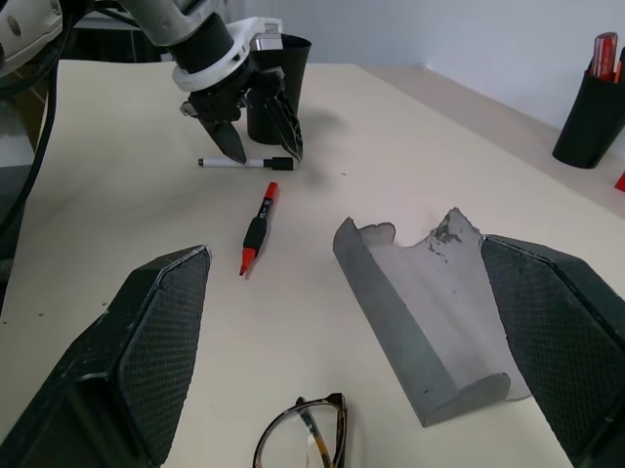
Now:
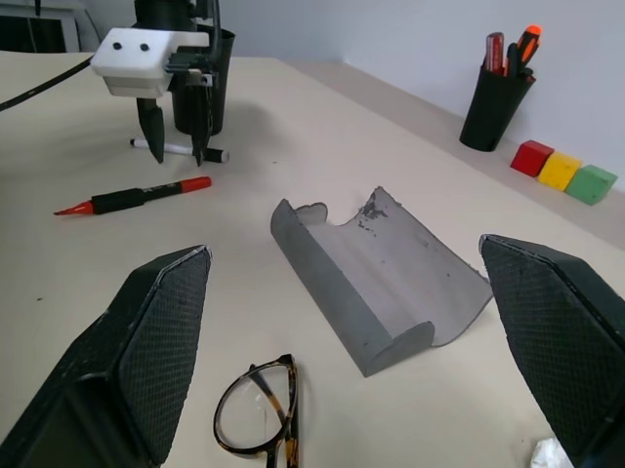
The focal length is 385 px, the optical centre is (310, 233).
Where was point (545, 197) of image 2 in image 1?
out of view
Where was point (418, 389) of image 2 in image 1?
[485, 450]
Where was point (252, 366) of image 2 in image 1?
[300, 399]
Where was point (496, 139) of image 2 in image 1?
[599, 155]
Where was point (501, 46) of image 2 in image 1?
[613, 48]
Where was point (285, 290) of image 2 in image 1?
[343, 316]
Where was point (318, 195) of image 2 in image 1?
[388, 215]
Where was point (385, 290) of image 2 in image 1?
[454, 325]
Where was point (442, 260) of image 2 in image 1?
hidden
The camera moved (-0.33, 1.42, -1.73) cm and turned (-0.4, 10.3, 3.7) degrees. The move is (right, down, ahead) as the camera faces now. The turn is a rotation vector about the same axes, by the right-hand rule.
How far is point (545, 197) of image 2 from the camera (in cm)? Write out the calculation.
In image 1: out of view, so can't triangulate
Estimated depth ~ 52.7 cm
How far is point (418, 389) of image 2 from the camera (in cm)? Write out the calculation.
In image 1: (485, 450)
Lens distortion: small
With the camera's turn undone = (485, 450) rotated by (0.4, -10.3, -3.7) degrees = (419, 424)
Parallax in y = 424 - 389 = 35 px
Pixels from centre = 424 - 233 = 191 px
Depth = (focal length * move down - pixels from centre * move ahead) / parallax = (385 * 1.42 - 191 * (-1.73)) / 35 = (546.7 - (-330.43)) / 35 = 877.13 / 35 = 25.1 cm
